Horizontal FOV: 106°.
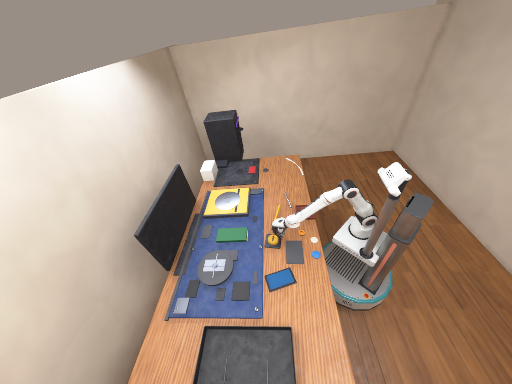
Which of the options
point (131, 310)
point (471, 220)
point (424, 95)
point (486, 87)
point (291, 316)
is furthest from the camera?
point (424, 95)

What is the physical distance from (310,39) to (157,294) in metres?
3.567

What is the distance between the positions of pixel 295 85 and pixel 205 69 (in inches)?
52.31

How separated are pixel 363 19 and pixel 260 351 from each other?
3.502 m

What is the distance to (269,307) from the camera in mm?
1233

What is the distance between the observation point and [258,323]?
117.6cm

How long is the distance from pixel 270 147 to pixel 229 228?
225.7 centimetres

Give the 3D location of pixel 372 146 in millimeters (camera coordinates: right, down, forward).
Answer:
(2110, -824, 3482)

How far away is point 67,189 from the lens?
1.239m

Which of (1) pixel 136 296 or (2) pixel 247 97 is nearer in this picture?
(1) pixel 136 296

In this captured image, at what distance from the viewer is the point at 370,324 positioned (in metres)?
1.683

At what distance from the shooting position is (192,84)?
290.1 cm

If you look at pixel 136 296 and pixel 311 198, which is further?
pixel 311 198

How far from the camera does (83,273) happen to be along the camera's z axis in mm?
1304

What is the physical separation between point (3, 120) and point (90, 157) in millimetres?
459

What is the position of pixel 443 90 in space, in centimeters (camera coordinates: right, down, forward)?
(235.9, -127.7, 241.9)

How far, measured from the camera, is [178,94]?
2.818 metres

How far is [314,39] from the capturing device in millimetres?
2492

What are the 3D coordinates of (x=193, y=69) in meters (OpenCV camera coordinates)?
(-0.900, -1.764, 2.768)

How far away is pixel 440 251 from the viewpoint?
2073mm

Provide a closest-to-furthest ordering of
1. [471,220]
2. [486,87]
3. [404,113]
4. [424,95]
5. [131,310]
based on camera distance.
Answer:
[131,310], [486,87], [471,220], [424,95], [404,113]

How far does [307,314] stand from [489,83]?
9.205 feet

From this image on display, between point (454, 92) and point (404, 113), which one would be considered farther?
point (404, 113)
